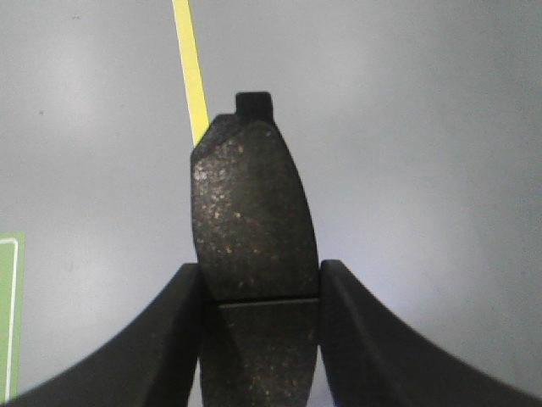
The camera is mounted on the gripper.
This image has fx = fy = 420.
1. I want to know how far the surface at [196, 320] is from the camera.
I'd estimate 102 millimetres.
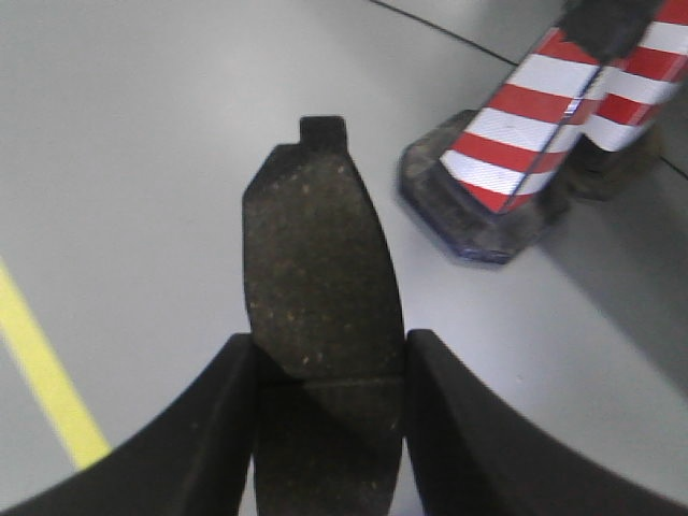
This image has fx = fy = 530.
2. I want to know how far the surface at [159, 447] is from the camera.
I'd estimate 84 millimetres.
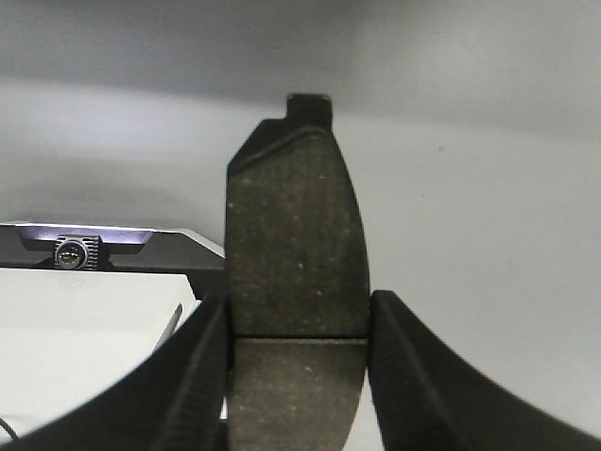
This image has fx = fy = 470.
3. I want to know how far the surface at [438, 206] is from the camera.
I'd estimate 1057 millimetres.
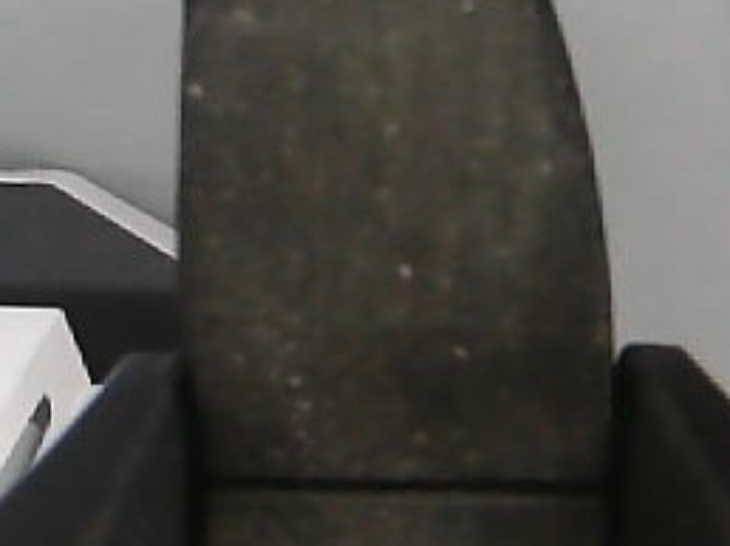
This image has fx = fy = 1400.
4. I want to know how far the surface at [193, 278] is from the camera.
I'd estimate 128 millimetres.
